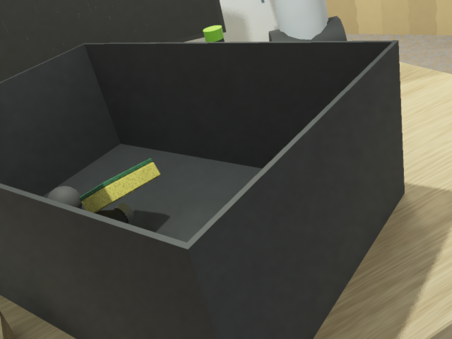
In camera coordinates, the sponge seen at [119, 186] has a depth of 665 mm.
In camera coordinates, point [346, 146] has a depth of 507 mm.
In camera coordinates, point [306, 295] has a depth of 484 mm.
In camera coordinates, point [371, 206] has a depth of 591 mm.
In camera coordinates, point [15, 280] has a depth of 608 mm.
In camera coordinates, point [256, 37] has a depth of 1425 mm.
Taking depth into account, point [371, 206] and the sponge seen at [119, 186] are 327 mm apart.
